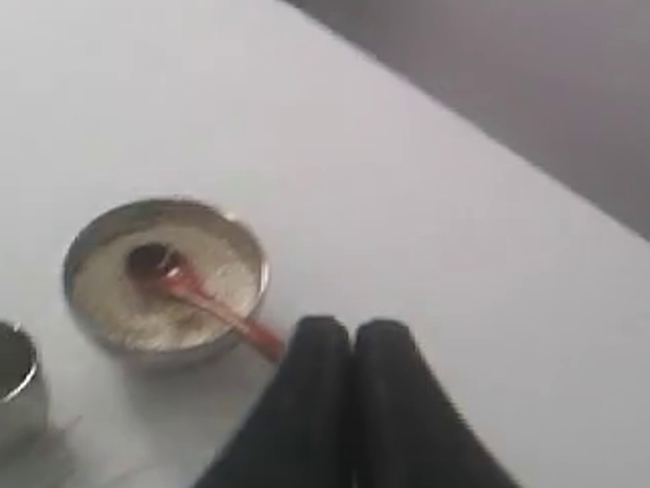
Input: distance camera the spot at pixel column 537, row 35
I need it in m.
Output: About 1.322 m.
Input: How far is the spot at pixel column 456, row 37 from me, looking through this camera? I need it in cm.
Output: I'd say 144.4 cm.
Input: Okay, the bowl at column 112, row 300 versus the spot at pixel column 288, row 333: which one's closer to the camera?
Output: The spot at pixel column 288, row 333 is closest.
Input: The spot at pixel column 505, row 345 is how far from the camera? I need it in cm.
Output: The depth is 77.2 cm.
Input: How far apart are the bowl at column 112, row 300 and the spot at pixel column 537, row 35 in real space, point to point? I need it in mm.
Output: Around 824 mm, point to point.
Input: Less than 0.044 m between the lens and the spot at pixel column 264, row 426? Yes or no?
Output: no
